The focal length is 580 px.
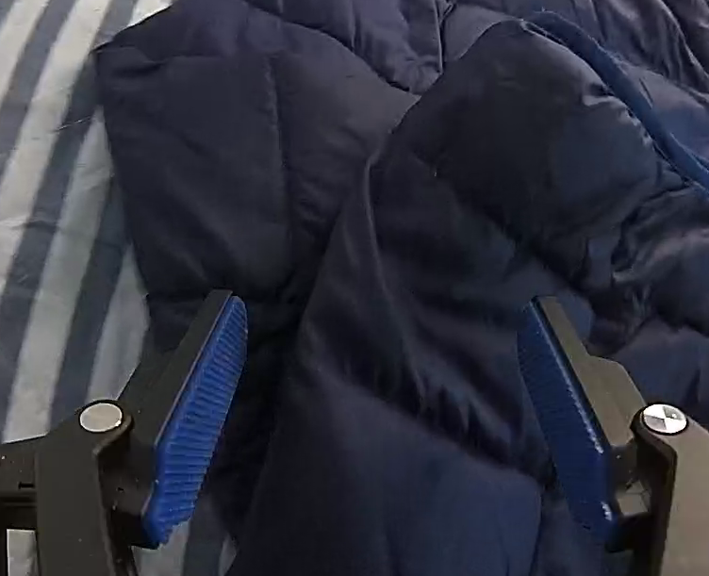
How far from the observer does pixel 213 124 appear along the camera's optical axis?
16.1cm

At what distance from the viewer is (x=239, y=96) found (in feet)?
0.537

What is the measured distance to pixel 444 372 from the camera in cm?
14.4

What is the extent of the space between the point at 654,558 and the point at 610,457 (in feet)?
0.063

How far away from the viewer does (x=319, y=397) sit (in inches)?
5.48

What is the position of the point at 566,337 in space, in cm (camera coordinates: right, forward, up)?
(3.7, 9.6, -1.0)

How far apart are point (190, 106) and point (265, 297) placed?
6.2 cm

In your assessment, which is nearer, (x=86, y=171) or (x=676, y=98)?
(x=86, y=171)

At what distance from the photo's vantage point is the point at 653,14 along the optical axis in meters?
0.237

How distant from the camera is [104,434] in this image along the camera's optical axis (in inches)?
2.94

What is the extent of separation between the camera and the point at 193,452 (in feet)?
0.284

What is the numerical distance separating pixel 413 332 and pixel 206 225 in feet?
0.206

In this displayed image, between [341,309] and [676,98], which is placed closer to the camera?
[341,309]

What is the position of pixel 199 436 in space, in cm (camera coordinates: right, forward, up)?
(-2.5, 9.0, -2.5)

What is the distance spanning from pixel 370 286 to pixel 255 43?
89mm

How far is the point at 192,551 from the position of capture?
0.474ft

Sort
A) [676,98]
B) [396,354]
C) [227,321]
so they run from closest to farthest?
[227,321], [396,354], [676,98]
